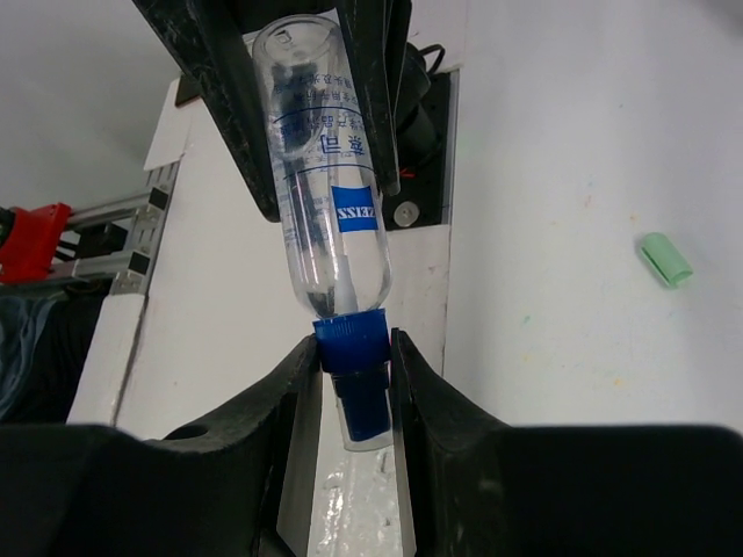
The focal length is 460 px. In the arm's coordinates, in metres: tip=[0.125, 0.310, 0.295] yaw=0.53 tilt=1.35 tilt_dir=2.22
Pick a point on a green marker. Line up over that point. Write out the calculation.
Green marker: pixel (662, 254)
Where the gripper would land: (357, 341)
Offset right in the image ~ 0.124 m
Offset up in the image ~ 0.119 m
Image right, in the arm's axes = (cos(yaw), sin(yaw)) = (cos(0.53), sin(0.53)) = (0.863, 0.506)
Image up, in the arm's axes = (-sin(yaw), cos(yaw)) = (-0.506, 0.863)
Move = offset right * image right + offset up * image up = 0.124 * (0.863, 0.506) + 0.119 * (-0.506, 0.863) = (0.047, 0.165) m
Goal = tip + move = (0.125, 0.310) + (0.047, 0.165) = (0.172, 0.475) m
Distance to move = sqrt(0.047**2 + 0.165**2) = 0.172 m
Lined up to begin with (within 0.02 m)? 0.172 >= 0.02, so no
